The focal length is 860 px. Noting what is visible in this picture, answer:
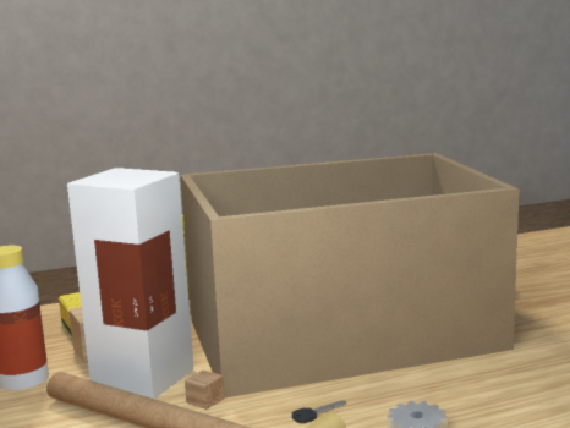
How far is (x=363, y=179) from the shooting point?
0.982 meters

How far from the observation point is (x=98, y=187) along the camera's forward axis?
764 mm

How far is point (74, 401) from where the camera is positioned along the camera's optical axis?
0.783 meters

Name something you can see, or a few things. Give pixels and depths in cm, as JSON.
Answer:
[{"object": "block", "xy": [204, 389], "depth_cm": 76.9}, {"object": "box", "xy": [132, 278], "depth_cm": 77.3}, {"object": "gear", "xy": [417, 422], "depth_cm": 70.3}, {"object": "bottle", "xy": [14, 321], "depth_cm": 82.0}]

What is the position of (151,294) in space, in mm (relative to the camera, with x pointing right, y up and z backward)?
(-119, -72, -782)

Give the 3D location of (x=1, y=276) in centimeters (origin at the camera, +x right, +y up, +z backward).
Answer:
(-25.9, -5.8, -81.7)

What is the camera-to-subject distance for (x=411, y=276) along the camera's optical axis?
81.2 centimetres

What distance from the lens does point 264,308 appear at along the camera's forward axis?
30.83 inches

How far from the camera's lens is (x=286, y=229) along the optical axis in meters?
0.770

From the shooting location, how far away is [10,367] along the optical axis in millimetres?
831

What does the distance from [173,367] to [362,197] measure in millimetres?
303

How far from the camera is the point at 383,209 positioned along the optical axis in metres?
0.788
